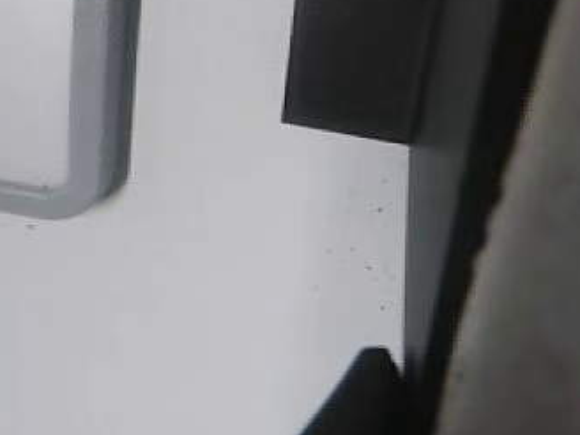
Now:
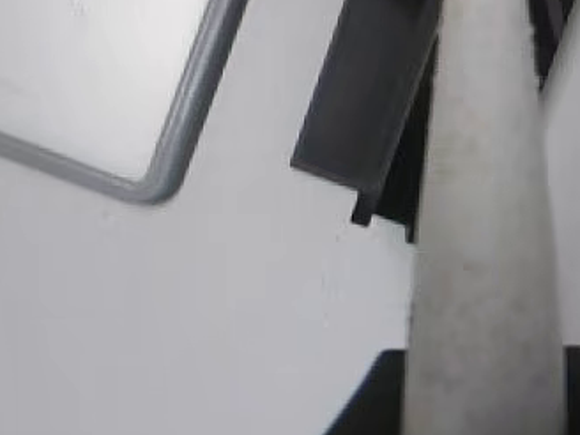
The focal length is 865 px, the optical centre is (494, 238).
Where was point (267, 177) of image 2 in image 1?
[251, 142]
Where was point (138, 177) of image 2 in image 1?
[56, 182]
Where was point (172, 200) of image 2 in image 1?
[115, 199]
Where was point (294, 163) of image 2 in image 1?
[288, 115]
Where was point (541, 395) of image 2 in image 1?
moved
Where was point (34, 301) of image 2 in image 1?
out of view
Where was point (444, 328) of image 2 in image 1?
moved
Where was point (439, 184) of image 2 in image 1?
moved
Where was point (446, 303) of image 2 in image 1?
moved
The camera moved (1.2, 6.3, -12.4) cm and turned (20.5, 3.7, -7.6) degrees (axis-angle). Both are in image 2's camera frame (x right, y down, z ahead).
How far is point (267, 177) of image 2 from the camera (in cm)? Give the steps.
Same point in image 1: (251, 142)
Lens distortion: small
Corrected for the turn = (251, 142) rotated by (-20.5, -3.7, 7.6) degrees = (178, 420)
Shift in y = 420 − 177 = 243 px
Pixels from centre = 420 − 238 = 182 px
Depth = (focal length × move down − pixels from centre × move ahead) ÷ shift = (865 × 6.3 − 182 × (-12.4)) ÷ 243 = (5449.5 − (-2256.8)) ÷ 243 = 7706.3 ÷ 243 = 31.7 cm
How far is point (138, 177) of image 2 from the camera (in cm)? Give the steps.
Same point in image 1: (56, 182)
Lens distortion: small
Corrected for the turn = (56, 182) rotated by (-20.5, -3.7, 7.6) degrees = (-41, 435)
Shift in y = 435 − 177 = 258 px
Pixels from centre = 435 − 238 = 197 px
Depth = (focal length × move down − pixels from centre × move ahead) ÷ shift = (865 × 6.3 − 197 × (-12.4)) ÷ 258 = (5449.5 − (-2442.8)) ÷ 258 = 7892.3 ÷ 258 = 30.6 cm
